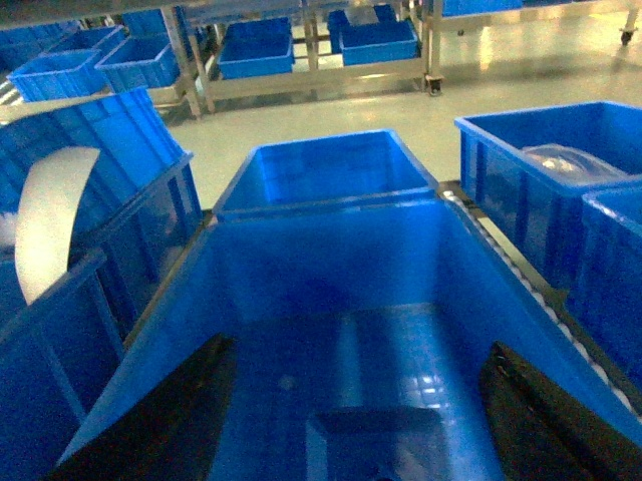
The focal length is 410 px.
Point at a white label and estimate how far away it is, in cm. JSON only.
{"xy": [45, 221], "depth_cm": 47.2}
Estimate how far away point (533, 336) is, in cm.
29.9
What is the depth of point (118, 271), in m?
0.565
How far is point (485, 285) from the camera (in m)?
0.388
